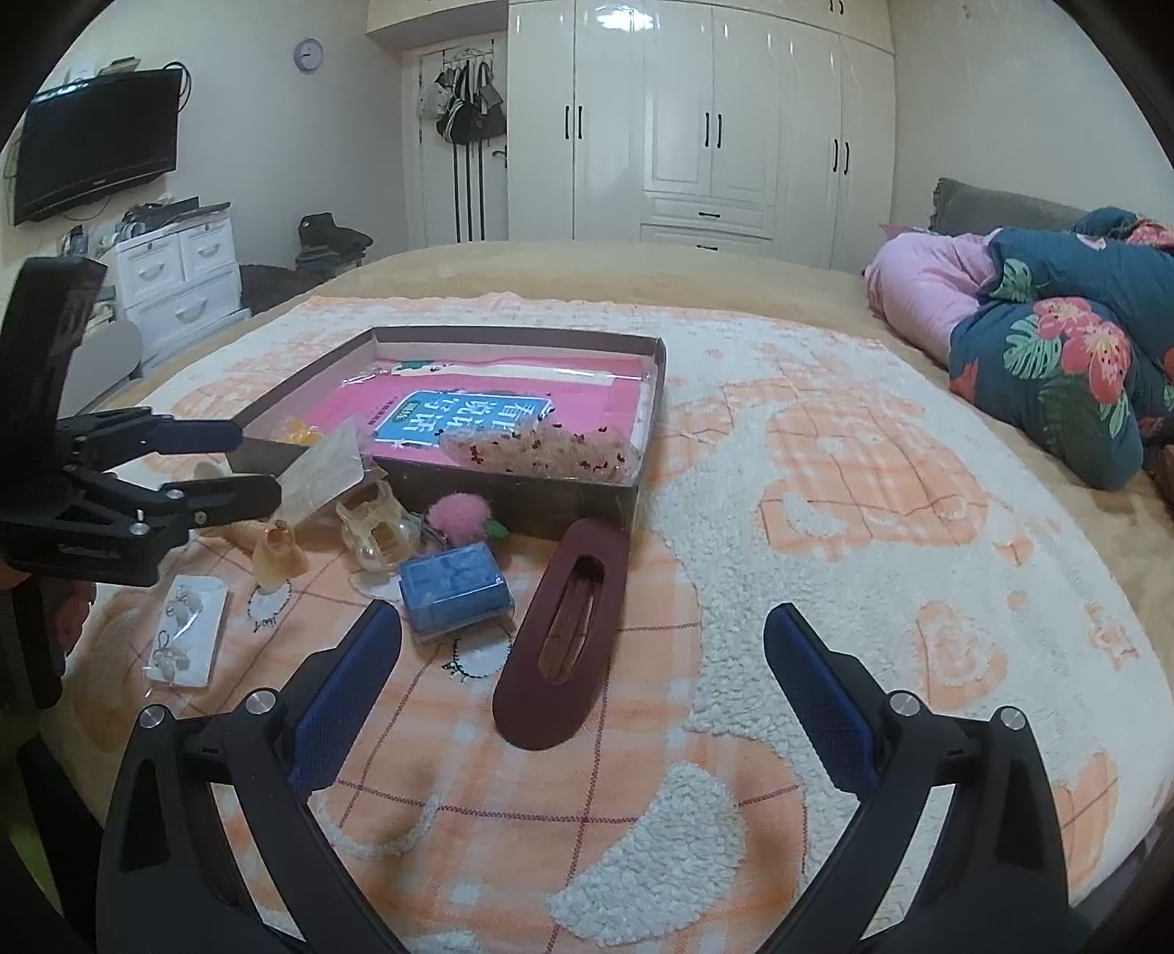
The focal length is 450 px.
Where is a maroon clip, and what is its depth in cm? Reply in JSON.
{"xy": [566, 632], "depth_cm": 16.0}
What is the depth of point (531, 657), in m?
0.148
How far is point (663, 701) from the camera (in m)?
0.149
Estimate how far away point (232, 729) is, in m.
0.050
